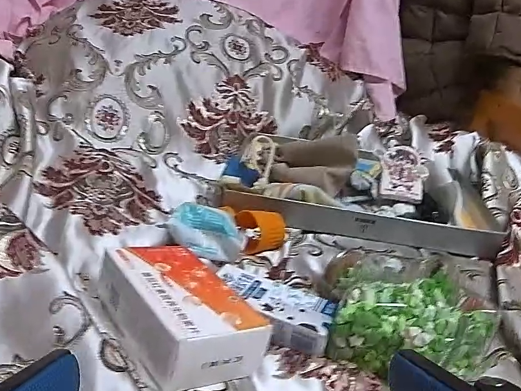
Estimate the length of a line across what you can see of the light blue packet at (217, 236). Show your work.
Real size ≈ 7.4 cm
Opposite edges: (172, 215), (243, 248)
Size in pixels = sqrt((243 - 172)^2 + (248 - 215)^2) = 78 px
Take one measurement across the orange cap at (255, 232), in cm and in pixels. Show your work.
Real size ≈ 4.4 cm
Opposite edges: (255, 210), (255, 254)
Size in pixels = 254 - 210 = 44 px
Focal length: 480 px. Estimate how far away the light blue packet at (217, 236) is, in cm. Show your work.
Depth = focal length * real size / size in pixels = 480 * 7.4 / 78 = 45.5 cm
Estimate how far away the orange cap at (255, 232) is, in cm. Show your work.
Depth = focal length * real size / size in pixels = 480 * 4.4 / 44 = 48.0 cm
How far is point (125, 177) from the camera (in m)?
0.544
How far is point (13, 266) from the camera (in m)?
0.311
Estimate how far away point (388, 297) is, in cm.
39.4
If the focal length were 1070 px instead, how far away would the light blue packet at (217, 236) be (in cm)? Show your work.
Depth = focal length * real size / size in pixels = 1070 * 7.4 / 78 = 101.5 cm
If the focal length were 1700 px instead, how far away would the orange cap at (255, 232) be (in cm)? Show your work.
Depth = focal length * real size / size in pixels = 1700 * 4.4 / 44 = 170.0 cm
